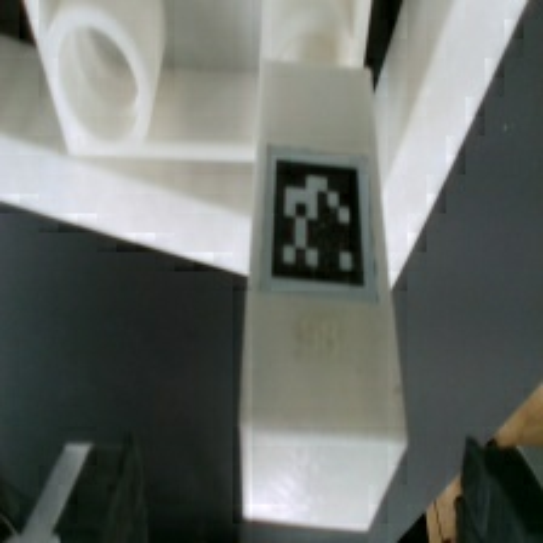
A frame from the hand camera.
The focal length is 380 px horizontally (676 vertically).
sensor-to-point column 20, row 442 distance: 0.305 m.
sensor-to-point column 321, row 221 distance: 0.085 m.
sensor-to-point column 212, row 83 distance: 0.145 m.
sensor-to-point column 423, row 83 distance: 0.123 m.
